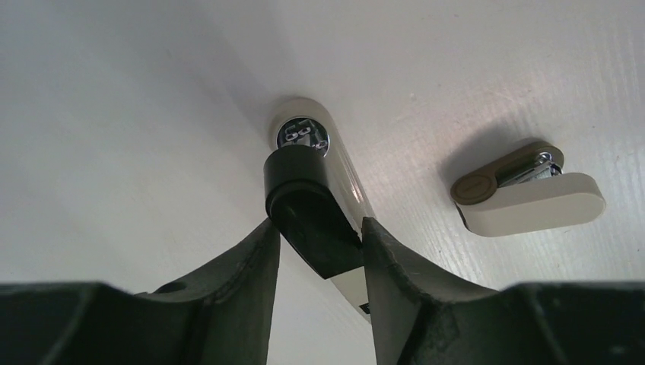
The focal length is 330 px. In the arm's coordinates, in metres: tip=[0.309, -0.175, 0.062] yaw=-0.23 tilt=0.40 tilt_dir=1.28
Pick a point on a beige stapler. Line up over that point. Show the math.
Beige stapler: pixel (516, 197)
Where the gripper would land: (320, 223)
Error right in the image ≈ 0.100 m
Error up in the image ≈ 0.001 m
Image right, in the arm's axes = (cos(yaw), sin(yaw)) = (cos(-0.23), sin(-0.23)) = (0.974, -0.228)
Image up, in the arm's axes = (-sin(yaw), cos(yaw)) = (0.228, 0.974)
Move = error right × image right + error up × image up = 0.100 × (0.974, -0.228) + 0.001 × (0.228, 0.974) = (0.098, -0.022) m
New position = tip + move = (0.309, -0.175) + (0.098, -0.022) = (0.407, -0.197) m
Distance to move = √(0.098² + (-0.022)²) = 0.100 m
Lined up to begin with (within 0.02 m)? 0.100 ≥ 0.02, so no
